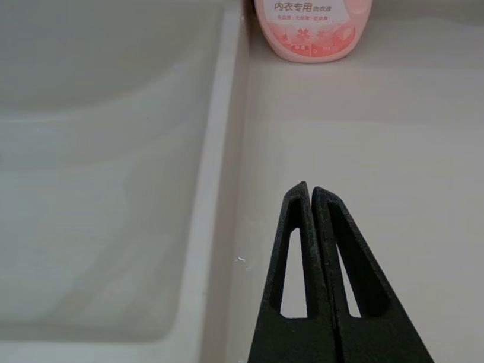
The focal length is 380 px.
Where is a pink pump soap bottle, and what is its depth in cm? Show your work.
Pixel: (311, 27)
Edges: (263, 31), (362, 31)
Apparent size = 362 - 263 = 99 px
Actual size ≈ 9.5 cm
Distance from the camera = focal length × actual size / apparent size = 380 × 9.5 / 99 = 36.5 cm
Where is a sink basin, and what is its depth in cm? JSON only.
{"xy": [69, 261], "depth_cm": 33.0}
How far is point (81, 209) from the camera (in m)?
0.357
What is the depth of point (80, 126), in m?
0.414
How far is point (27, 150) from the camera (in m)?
0.406
